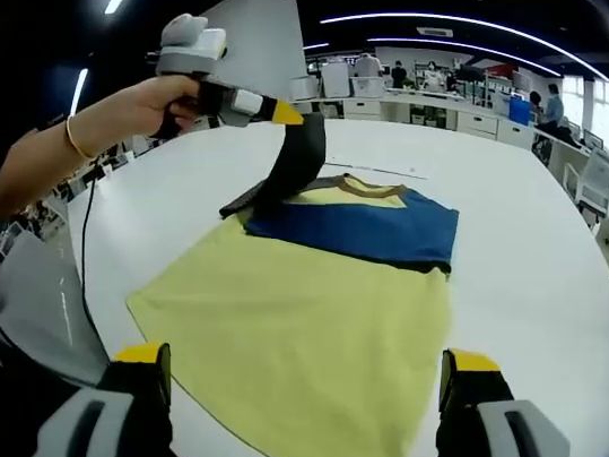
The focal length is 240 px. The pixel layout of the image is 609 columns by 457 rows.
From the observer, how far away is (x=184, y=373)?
0.175 m

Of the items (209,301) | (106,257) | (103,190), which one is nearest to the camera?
(209,301)

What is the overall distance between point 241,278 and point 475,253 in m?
0.303

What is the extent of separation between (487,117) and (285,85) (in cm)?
244.2

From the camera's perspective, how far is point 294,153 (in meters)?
0.309

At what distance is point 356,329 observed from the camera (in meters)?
0.201

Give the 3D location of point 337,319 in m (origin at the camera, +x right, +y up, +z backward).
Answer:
(0.031, -0.086, -0.213)

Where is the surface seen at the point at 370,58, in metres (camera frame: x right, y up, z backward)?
(1.171, 3.055, -3.353)

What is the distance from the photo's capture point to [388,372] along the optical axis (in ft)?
0.527

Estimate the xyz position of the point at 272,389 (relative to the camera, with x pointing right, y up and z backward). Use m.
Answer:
(-0.026, -0.131, -0.162)

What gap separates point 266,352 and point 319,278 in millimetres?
101

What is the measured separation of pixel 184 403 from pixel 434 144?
838 millimetres

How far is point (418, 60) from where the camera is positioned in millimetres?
4322

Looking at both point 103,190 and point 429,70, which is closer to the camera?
point 103,190

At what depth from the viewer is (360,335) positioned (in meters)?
0.196

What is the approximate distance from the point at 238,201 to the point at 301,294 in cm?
25.5

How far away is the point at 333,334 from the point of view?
20.1 cm

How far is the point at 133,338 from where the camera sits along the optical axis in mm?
207

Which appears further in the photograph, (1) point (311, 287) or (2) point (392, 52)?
(2) point (392, 52)

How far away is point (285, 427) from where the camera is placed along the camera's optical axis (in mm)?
134

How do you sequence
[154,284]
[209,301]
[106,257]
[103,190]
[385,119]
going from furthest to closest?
[385,119] > [103,190] > [106,257] > [154,284] > [209,301]

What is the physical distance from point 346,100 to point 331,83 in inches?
10.49
